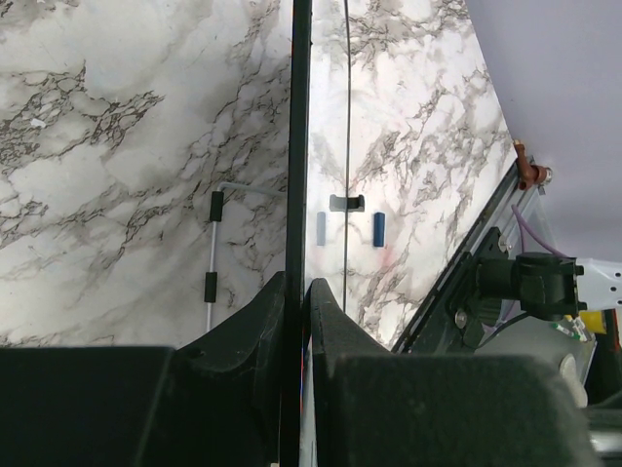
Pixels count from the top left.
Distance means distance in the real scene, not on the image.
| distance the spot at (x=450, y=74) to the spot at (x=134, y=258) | 53 centimetres. |
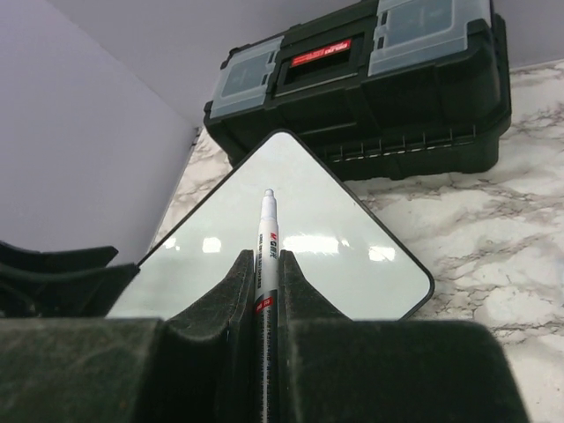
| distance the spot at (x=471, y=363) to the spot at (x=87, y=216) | 85 centimetres. |
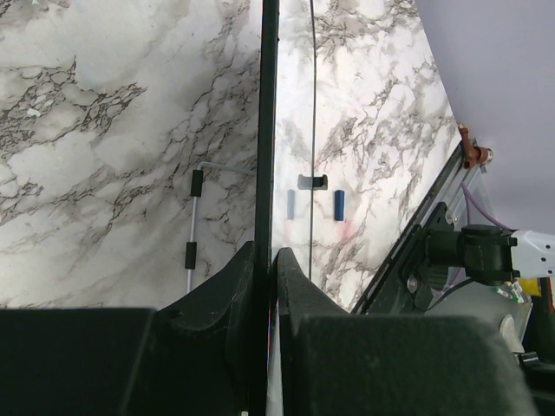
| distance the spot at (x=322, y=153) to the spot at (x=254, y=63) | 14 centimetres. |
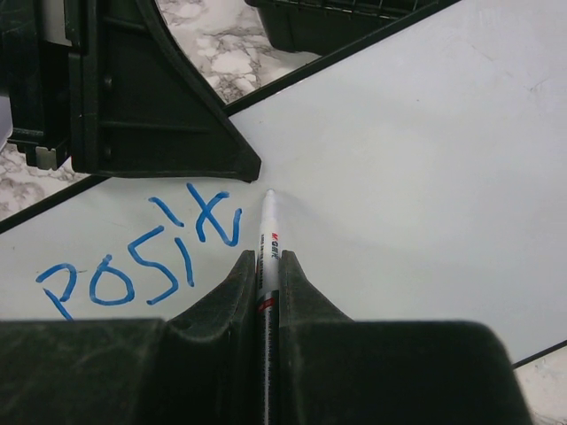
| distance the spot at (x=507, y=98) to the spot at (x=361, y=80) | 9 centimetres. |
